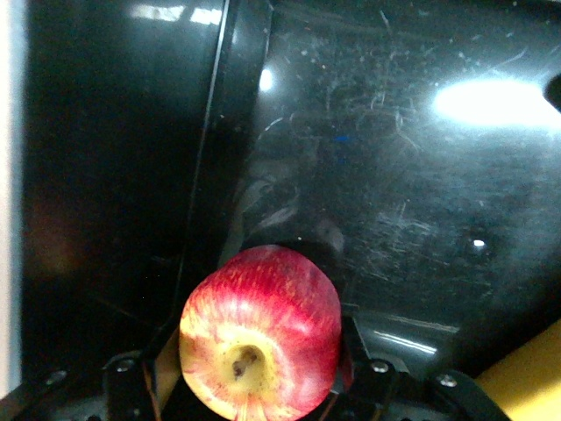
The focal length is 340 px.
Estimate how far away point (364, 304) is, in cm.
18.6
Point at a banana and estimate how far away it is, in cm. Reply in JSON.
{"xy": [529, 391], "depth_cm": 15.1}
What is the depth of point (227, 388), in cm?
12.9
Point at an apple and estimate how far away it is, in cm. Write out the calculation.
Location: (260, 331)
Opposite edges: (180, 333), (340, 333)
Size in pixels = 340 - 180 = 160 px
Real size: about 6.3 cm
Depth = focal length * real size / size in pixels = 340 * 6.3 / 160 = 13.4 cm
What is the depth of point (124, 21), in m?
0.10
